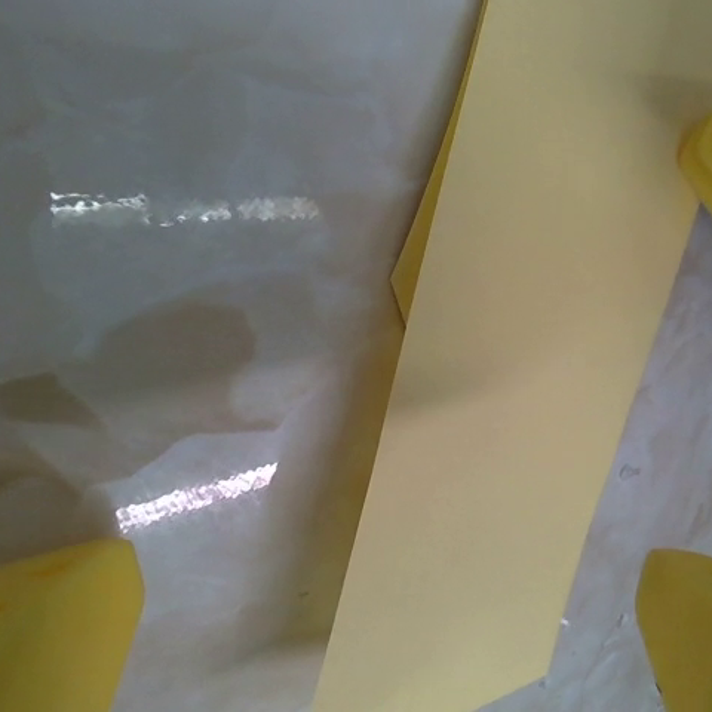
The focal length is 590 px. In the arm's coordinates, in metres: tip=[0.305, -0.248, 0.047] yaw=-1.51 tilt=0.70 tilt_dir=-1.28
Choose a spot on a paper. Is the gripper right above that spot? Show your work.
Paper: at (545, 328)
Going straight down, the gripper lands at: (292, 495)
Gap right in the picture ≈ 0.071 m
Gap up in the picture ≈ 0.025 m
Picture right, in the arm's axes = (cos(yaw), sin(yaw)) = (cos(-1.51), sin(-1.51)) = (0.061, -0.998)
Picture up, in the arm's axes = (-sin(yaw), cos(yaw)) = (0.998, 0.061)
Move = gap right * picture right + gap up * picture up = 0.071 * (0.061, -0.998) + 0.025 * (0.998, 0.061) = (0.029, -0.069) m
Goal = tip + move = (0.305, -0.248) + (0.029, -0.069) = (0.334, -0.317) m
Distance to move = sqrt(0.029^2 + (-0.069)^2) = 0.075 m
Lined up (within 0.02 m)? 0.075 >= 0.02, so no
